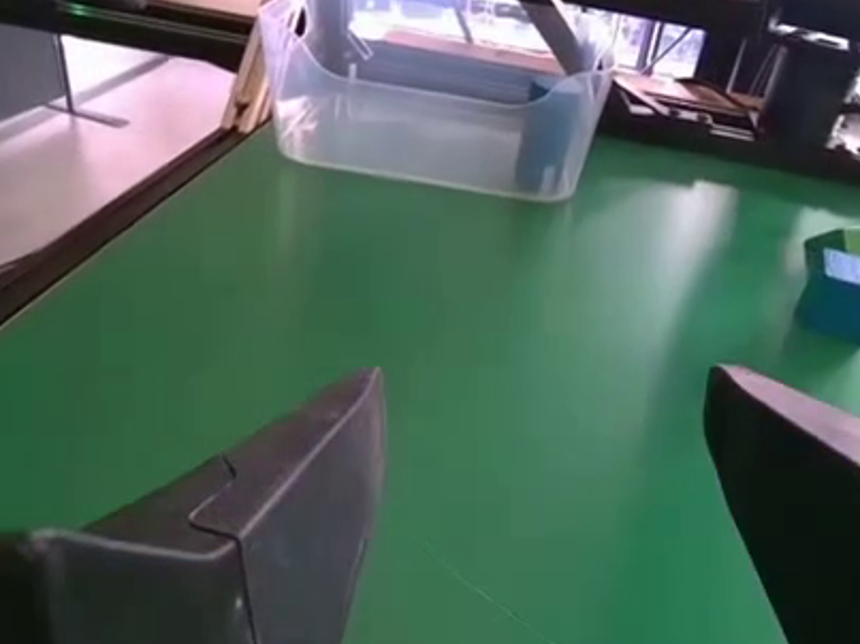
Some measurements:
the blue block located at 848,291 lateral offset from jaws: 0.15 m to the right
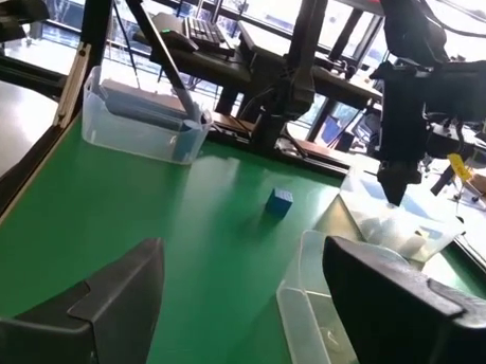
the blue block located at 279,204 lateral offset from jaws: 0.08 m to the right
